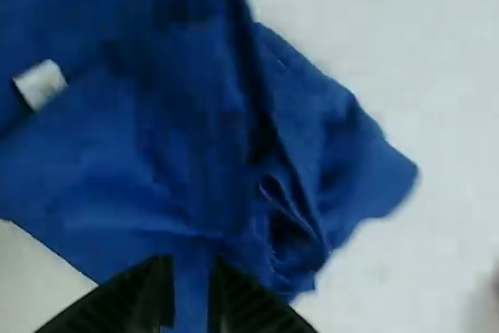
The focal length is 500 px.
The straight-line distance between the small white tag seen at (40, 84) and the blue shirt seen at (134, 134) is 4.1 cm.
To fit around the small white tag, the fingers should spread 1.8 cm.
